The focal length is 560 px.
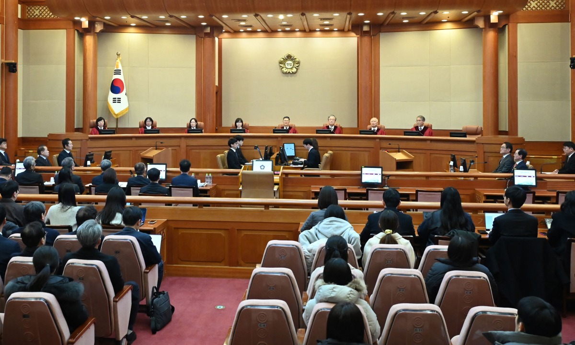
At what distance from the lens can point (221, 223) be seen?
5.77 meters

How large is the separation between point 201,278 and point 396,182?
3852mm

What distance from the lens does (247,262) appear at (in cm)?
578

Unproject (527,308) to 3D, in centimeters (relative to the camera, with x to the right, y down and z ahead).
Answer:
(98, 56, 227)

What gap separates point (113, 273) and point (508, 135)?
425 inches

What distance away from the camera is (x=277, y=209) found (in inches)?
228

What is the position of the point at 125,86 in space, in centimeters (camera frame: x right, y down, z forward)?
(-423, -225, 1455)

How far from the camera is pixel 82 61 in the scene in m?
13.9

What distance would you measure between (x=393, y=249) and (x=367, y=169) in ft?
14.3

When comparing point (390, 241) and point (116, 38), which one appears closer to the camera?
point (390, 241)

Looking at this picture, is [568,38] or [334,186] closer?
[334,186]

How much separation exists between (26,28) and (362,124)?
8.65 meters

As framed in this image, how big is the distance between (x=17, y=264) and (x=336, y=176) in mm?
5512

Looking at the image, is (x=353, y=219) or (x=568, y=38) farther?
(x=568, y=38)

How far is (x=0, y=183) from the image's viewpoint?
19.1ft

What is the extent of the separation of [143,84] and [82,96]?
1598 millimetres

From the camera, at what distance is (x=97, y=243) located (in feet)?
12.4

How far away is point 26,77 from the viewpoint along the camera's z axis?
44.8 feet

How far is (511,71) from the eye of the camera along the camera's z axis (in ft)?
40.4

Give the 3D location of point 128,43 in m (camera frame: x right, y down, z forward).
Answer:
(-4.15, -3.36, 14.49)

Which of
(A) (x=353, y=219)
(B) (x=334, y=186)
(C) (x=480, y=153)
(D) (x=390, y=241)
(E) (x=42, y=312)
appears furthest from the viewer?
(C) (x=480, y=153)

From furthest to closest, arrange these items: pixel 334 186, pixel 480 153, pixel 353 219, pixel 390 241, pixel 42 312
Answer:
pixel 480 153 > pixel 334 186 > pixel 353 219 > pixel 390 241 > pixel 42 312

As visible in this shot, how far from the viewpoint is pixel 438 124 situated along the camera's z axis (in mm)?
13867
